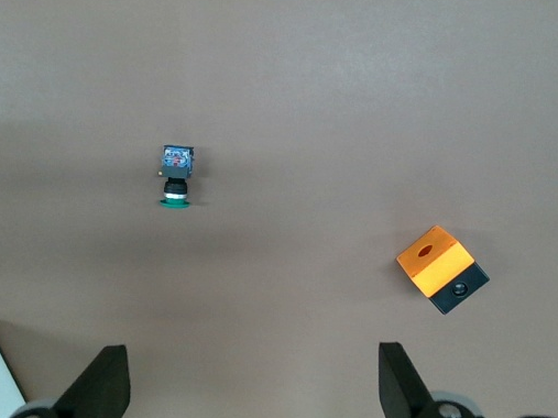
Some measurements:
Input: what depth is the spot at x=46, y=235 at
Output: Close to 58.1 cm.
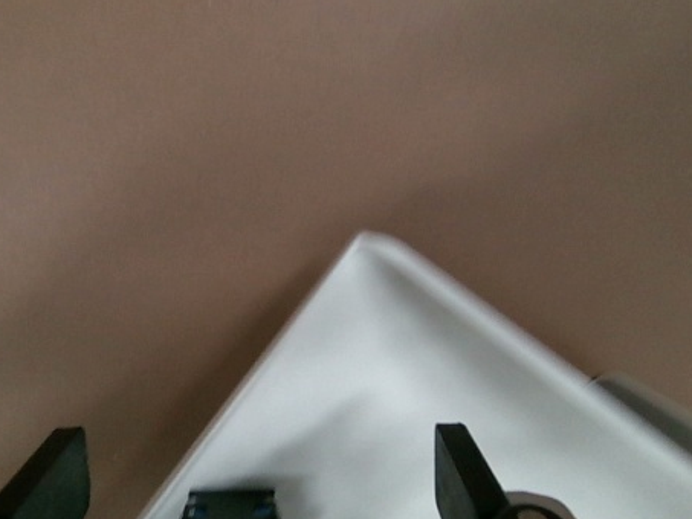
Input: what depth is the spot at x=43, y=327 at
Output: Close to 28.2 cm.
